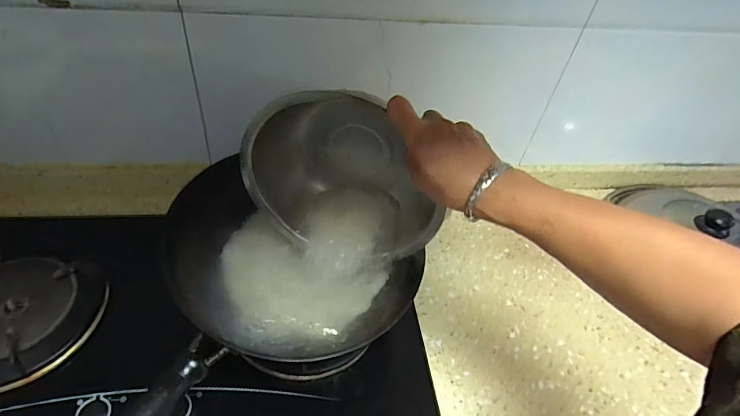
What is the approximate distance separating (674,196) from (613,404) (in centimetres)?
48.6

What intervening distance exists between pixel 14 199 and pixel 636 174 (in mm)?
1239

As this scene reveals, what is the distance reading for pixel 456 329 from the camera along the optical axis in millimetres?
668

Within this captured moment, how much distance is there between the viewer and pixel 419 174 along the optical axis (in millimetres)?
403

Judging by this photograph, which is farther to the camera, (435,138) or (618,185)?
(618,185)

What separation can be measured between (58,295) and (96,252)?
0.259 ft

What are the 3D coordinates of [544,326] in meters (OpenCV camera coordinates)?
(0.275, 0.188, 0.694)

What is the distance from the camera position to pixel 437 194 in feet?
1.285

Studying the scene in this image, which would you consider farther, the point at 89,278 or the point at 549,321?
the point at 549,321

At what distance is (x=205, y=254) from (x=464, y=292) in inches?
16.36

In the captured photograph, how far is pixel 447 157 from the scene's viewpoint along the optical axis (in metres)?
0.384

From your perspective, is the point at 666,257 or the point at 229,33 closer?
the point at 666,257

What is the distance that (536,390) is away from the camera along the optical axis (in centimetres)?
61.4

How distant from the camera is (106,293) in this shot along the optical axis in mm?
619

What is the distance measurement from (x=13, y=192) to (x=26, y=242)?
20.2cm

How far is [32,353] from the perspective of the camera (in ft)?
1.735

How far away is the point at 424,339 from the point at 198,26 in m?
0.620

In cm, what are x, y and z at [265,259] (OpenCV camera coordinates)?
(-14.4, 7.1, 58.2)

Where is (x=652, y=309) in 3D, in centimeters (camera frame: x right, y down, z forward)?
(19.5, 7.0, 30.7)

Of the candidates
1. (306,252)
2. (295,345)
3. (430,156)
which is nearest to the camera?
(430,156)

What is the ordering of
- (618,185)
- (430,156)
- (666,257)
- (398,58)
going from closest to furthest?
(666,257) → (430,156) → (398,58) → (618,185)

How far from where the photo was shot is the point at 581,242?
0.328 m

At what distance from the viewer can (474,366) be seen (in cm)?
62.6
